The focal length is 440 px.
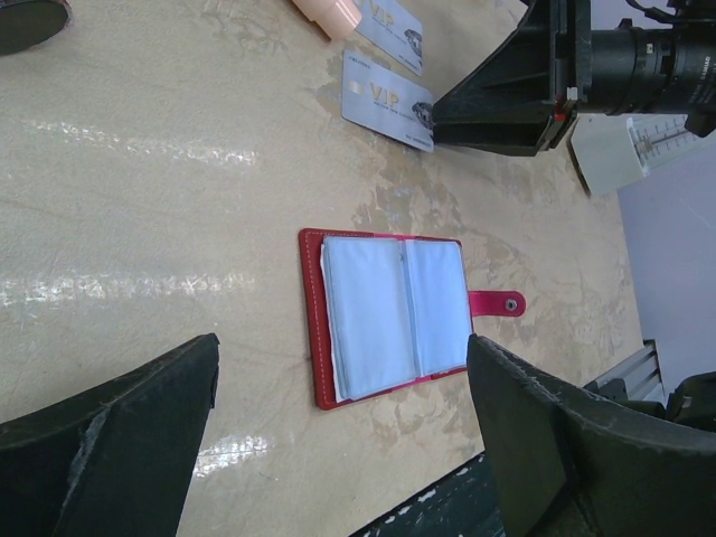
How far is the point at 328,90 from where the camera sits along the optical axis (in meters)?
0.284

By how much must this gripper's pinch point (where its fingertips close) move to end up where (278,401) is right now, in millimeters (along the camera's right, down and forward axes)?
(-37, 43, 79)

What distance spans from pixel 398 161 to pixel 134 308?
21.0 centimetres

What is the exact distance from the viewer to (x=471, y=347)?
142mm

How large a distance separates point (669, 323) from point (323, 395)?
2.229 ft

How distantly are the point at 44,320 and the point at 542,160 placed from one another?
501 mm

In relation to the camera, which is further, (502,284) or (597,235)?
(597,235)

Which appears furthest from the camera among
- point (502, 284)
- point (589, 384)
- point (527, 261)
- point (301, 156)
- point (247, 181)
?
point (589, 384)

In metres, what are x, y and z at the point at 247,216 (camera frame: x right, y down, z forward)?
(-0.062, -0.029, 0.230)

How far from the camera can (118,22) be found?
198 millimetres

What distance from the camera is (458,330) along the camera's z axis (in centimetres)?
32.7

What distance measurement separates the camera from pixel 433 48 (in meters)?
0.382

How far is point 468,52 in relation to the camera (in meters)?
0.424

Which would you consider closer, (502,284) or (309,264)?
(309,264)

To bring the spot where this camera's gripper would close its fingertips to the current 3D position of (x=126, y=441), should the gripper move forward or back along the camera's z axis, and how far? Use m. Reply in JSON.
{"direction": "back", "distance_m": 0.060}

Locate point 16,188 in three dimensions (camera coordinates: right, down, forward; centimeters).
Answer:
(-13.2, -3.2, 16.3)

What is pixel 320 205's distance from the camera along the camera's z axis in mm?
266

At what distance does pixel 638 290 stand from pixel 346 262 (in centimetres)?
64.7

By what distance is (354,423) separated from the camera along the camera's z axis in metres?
0.260

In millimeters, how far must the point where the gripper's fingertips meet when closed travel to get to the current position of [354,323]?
108

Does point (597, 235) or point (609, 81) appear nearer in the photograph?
point (609, 81)

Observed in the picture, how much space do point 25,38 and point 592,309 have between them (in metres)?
0.592

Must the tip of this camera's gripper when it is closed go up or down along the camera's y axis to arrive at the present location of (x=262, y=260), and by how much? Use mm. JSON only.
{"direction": "up", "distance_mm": 31}

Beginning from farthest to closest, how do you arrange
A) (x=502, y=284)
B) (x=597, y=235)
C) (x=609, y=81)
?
(x=597, y=235)
(x=502, y=284)
(x=609, y=81)

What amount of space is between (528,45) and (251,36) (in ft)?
0.611

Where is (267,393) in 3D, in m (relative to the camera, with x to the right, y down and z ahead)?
(-0.050, 0.062, 0.224)

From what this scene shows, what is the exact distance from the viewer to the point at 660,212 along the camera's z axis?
26.90 inches
